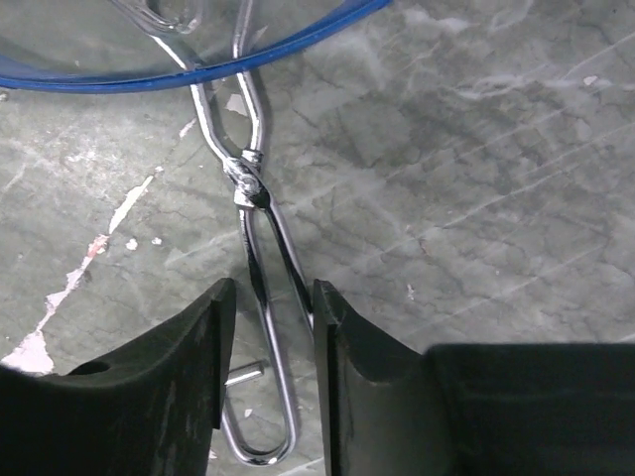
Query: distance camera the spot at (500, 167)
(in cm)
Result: 14.1 centimetres
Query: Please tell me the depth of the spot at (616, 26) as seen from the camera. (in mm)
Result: 128 millimetres
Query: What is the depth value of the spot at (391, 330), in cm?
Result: 16.1 centimetres
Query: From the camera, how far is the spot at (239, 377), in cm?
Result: 16.3 centimetres
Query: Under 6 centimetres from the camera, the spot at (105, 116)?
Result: No
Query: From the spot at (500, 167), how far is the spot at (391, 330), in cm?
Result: 6.8 centimetres
